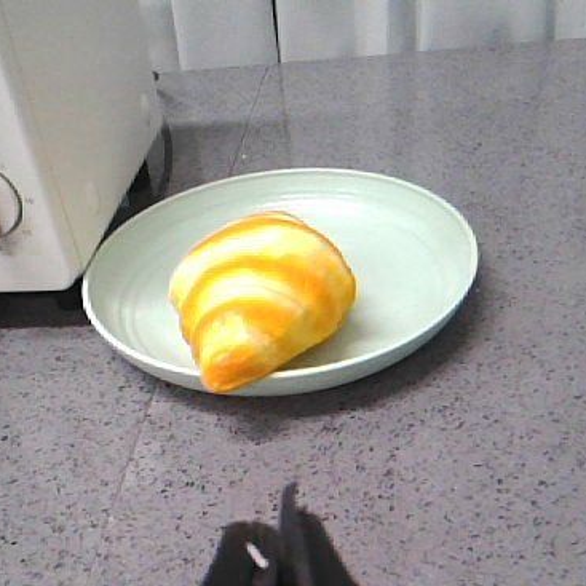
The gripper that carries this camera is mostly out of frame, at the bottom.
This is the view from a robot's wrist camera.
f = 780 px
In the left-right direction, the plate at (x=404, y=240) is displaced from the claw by 7.3 cm right.
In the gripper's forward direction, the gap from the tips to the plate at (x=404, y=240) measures 32.5 cm.
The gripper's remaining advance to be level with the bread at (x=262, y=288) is 21.1 cm.
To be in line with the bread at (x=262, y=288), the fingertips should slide 0.4 cm left.
